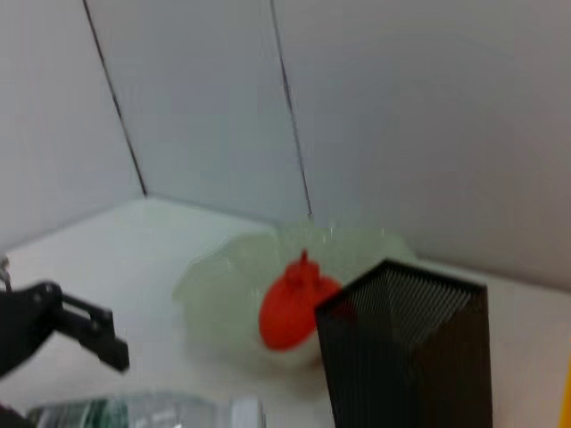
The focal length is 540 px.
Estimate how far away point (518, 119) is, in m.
0.446
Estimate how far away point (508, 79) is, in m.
0.439
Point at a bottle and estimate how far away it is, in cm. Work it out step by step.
Position in the image: (152, 409)
Opposite edges: (30, 410), (260, 410)
Span in pixels = 260 - 30 = 230 px
Actual span ≈ 15.1 cm
Depth = focal length × actual span / span in pixels = 540 × 15.1 / 230 = 35.5 cm
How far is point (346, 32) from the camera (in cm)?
52.8
